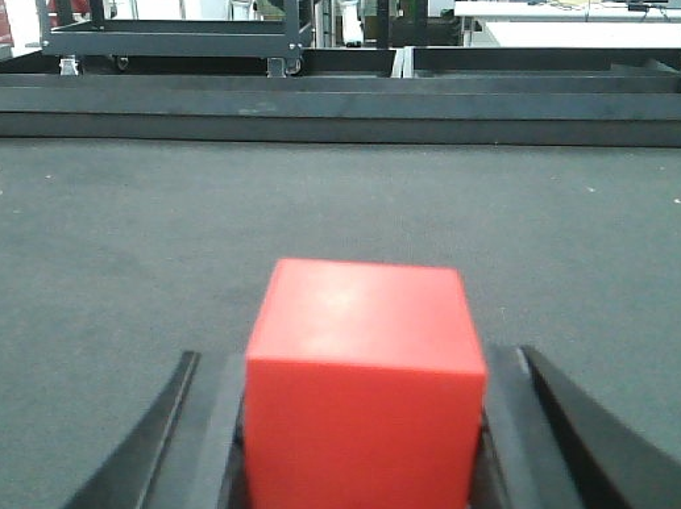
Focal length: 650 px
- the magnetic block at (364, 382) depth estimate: 10.5 cm
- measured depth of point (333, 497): 11.4 cm
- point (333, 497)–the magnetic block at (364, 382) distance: 2.4 cm
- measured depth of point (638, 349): 50.3 cm
